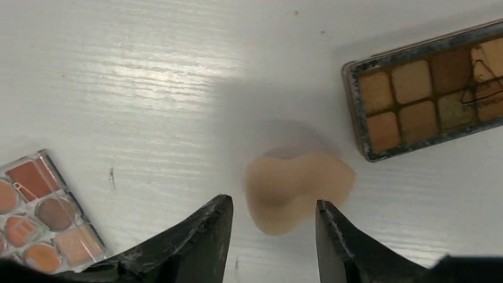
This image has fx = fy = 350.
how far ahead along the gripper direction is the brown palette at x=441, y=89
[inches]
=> 2.5 in
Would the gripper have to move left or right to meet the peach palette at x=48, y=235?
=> Left
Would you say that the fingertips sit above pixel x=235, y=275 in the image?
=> Yes
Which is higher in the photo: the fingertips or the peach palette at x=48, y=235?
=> The fingertips
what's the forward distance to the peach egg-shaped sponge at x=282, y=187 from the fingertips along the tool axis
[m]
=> 0.025 m
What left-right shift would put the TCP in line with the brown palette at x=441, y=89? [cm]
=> 8.6 cm to the right
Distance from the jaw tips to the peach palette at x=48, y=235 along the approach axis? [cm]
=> 1.0 cm
